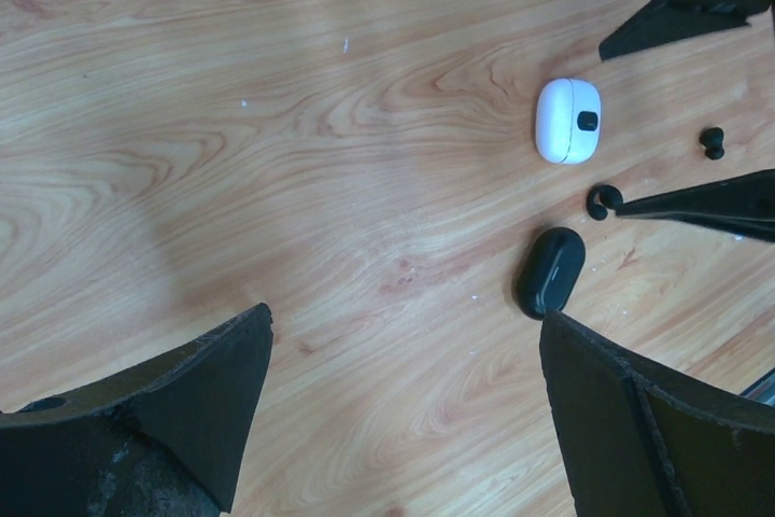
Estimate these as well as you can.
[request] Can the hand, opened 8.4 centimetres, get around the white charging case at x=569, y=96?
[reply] yes
